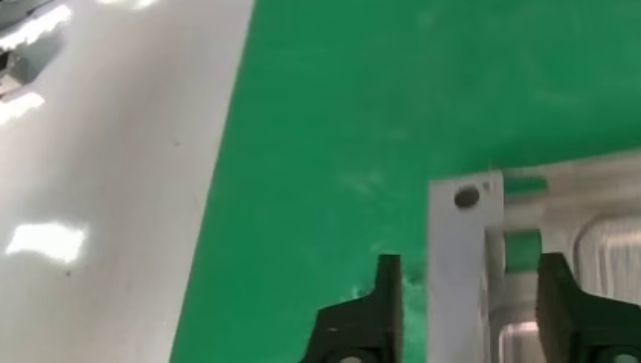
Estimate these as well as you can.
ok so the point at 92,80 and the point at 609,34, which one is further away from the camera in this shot The point at 92,80.
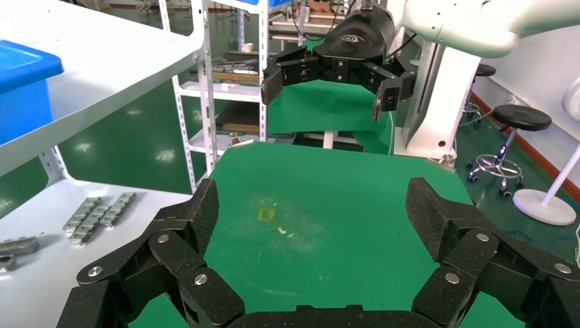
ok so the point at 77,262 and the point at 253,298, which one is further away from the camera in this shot The point at 77,262.
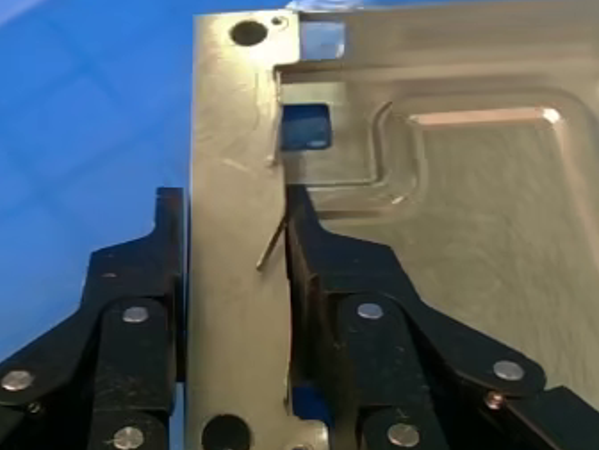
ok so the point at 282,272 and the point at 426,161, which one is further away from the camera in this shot The point at 426,161.
